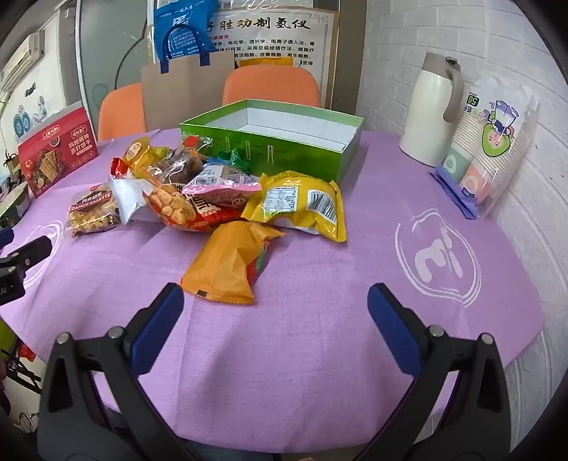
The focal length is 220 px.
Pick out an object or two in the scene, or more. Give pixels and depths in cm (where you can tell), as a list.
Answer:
- Danco Galette pack (93, 212): 22.0 cm
- open green box (277, 142): 26.5 cm
- orange packet (230, 262): 17.5 cm
- yellow packet (301, 202): 21.5 cm
- red cracker box (56, 152)
- white thermos (431, 110): 31.5 cm

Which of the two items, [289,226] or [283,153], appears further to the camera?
[283,153]

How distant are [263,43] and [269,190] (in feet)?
3.27

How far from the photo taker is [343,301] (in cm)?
17.8

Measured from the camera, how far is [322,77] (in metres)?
0.91

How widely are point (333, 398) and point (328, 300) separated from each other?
8.7 cm

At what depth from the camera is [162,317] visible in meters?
0.08

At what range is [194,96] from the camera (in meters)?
0.75

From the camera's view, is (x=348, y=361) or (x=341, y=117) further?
(x=341, y=117)

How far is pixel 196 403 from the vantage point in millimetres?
110

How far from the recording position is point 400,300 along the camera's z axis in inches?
6.85

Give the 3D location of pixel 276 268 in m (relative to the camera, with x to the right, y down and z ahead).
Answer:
(0.003, 0.043, 0.204)

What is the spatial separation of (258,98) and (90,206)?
0.66 metres

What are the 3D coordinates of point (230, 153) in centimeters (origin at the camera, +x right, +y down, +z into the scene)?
(-5.9, -9.7, 28.7)

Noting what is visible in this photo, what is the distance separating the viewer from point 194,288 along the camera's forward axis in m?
0.18

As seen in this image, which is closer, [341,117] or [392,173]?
[392,173]

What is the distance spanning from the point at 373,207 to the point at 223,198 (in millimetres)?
193

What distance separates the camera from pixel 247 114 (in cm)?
48.4
